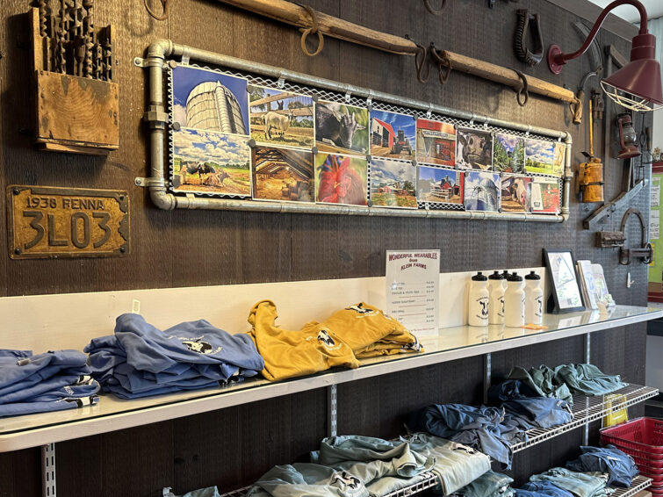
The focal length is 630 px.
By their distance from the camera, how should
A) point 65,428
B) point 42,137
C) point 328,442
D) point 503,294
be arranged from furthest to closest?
point 503,294 → point 328,442 → point 42,137 → point 65,428

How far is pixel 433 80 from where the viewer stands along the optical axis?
2.50m

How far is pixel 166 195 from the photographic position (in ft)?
5.81

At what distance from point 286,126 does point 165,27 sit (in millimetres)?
456

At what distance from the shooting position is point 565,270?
3.07m

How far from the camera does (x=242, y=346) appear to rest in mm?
1656

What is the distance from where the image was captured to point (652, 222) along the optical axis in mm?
5022

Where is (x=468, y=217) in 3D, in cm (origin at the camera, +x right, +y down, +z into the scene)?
(57, -13, 260)

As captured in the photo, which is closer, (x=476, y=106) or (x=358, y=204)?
(x=358, y=204)

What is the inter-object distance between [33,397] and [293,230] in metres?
0.96

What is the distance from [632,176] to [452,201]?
1574mm

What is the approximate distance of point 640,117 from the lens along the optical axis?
12.0 feet

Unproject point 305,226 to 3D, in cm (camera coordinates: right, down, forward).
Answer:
(-9, -7, 212)

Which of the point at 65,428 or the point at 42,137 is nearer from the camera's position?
the point at 65,428

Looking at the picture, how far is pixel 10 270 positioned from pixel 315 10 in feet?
4.03

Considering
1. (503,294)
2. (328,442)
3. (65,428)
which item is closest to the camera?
(65,428)

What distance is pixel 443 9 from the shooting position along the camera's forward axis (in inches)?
99.4

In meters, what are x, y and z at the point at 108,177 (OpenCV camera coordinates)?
(-0.59, -0.18, 1.70)

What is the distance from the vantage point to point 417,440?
2249 mm

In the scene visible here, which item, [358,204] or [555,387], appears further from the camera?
[555,387]

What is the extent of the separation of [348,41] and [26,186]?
117cm

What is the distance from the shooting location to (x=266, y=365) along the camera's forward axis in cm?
167

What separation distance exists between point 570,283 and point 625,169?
2.95 ft
